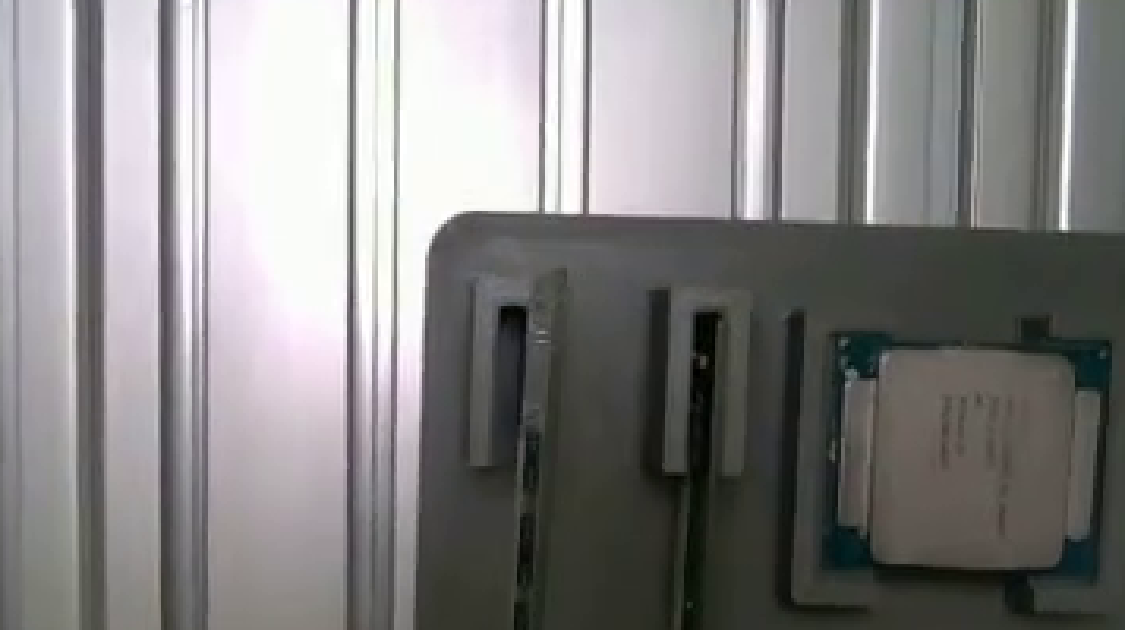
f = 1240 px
<question>For grasp planning: is the width of the square silver processor less than 9 cm?</question>
<answer>Yes</answer>
<question>Keeping the camera still, which direction would the square silver processor have to move to be centred left-to-right in the image? Answer left or right.</question>
<answer>Left</answer>
